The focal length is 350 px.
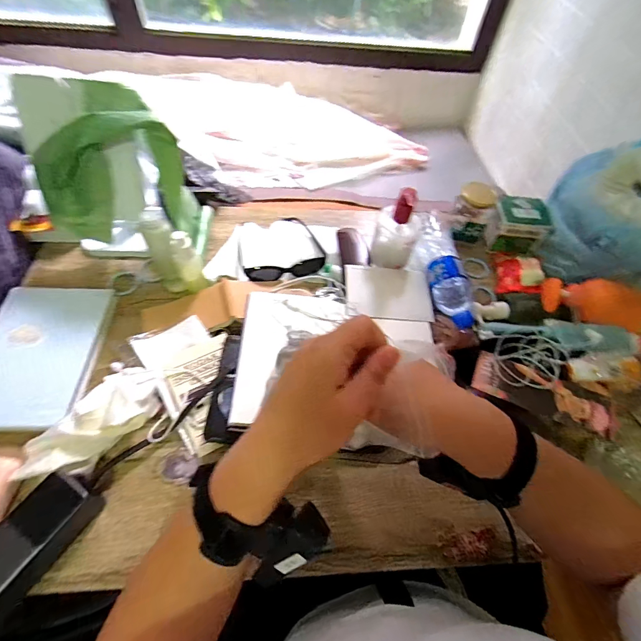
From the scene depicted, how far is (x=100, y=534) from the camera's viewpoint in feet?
1.296

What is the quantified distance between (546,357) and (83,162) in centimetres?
69.7

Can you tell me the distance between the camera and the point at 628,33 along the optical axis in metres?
0.674

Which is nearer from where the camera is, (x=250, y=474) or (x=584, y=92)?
(x=250, y=474)

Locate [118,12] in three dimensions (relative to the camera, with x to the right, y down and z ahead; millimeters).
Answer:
(-550, -842, 992)

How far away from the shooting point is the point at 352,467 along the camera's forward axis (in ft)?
1.463

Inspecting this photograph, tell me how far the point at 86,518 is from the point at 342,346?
37.7cm

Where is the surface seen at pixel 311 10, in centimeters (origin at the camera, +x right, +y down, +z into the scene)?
(-5.0, -196.1, 225.8)

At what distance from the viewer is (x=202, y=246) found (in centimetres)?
62.0

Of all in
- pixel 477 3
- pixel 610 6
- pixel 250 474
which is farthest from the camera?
pixel 477 3

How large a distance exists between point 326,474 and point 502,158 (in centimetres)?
107.9

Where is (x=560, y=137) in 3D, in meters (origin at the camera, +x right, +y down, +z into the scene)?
(0.566, -0.429, 0.818)

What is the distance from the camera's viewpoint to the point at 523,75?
95.2 cm

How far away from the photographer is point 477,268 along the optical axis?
2.192ft

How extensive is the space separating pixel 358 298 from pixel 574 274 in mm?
391

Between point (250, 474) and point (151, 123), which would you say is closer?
point (250, 474)

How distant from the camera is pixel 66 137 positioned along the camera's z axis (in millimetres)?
466

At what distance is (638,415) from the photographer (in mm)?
494

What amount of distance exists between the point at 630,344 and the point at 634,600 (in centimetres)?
38.2

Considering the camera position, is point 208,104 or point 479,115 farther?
point 479,115

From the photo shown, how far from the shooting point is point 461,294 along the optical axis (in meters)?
0.588

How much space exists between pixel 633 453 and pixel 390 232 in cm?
45.3

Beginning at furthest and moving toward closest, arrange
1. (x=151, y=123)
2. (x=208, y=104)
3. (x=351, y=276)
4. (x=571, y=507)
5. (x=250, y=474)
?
1. (x=208, y=104)
2. (x=351, y=276)
3. (x=151, y=123)
4. (x=571, y=507)
5. (x=250, y=474)
